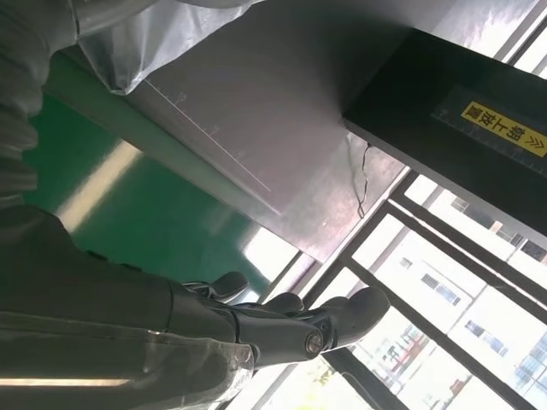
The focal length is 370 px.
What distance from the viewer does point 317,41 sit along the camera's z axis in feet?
1.156

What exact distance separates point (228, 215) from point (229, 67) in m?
0.244

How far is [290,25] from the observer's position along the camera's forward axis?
319 millimetres

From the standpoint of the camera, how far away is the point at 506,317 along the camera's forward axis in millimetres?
2360

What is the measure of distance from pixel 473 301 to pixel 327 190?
7.708 feet

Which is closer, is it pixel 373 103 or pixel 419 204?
pixel 373 103

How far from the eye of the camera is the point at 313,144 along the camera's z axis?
44.9 centimetres

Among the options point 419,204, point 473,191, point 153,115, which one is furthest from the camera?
point 419,204

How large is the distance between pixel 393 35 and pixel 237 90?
0.750 feet

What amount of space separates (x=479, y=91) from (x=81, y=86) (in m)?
0.386

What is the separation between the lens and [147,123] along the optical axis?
296 mm

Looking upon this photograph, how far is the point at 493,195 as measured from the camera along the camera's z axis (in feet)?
1.195

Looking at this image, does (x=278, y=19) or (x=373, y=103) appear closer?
(x=278, y=19)

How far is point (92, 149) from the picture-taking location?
31.4 cm

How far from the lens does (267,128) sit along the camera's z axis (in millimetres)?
376

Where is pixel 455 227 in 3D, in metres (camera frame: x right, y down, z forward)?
(1.315, 0.164, 2.601)

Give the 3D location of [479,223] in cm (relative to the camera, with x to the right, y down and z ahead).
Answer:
(146.3, 13.1, 254.7)

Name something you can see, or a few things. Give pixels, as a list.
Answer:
- package [133, 34]
